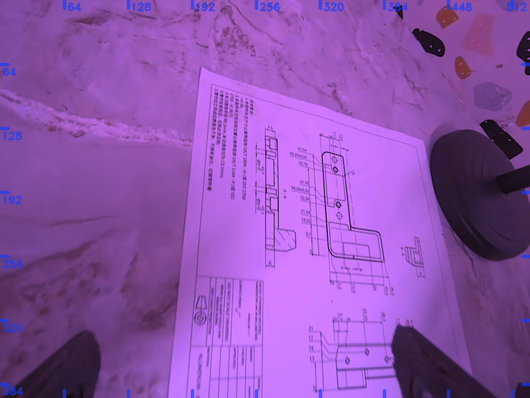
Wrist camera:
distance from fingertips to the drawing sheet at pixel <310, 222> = 11.1 centimetres
